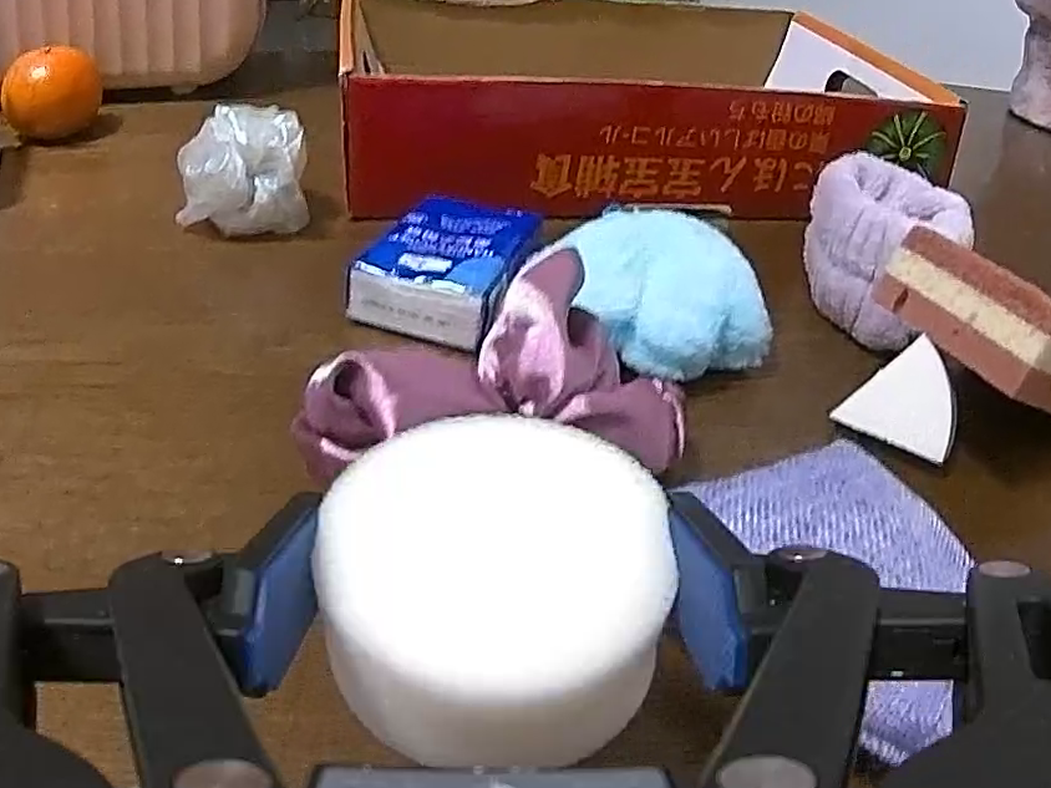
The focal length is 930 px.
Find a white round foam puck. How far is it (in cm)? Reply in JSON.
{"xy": [492, 555], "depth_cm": 12.1}
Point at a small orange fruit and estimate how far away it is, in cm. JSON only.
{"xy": [50, 95], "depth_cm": 49.3}
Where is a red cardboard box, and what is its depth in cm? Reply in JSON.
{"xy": [562, 106], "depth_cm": 41.8}
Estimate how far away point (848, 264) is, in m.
0.362
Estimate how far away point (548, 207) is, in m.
0.444
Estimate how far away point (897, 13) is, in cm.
134.0
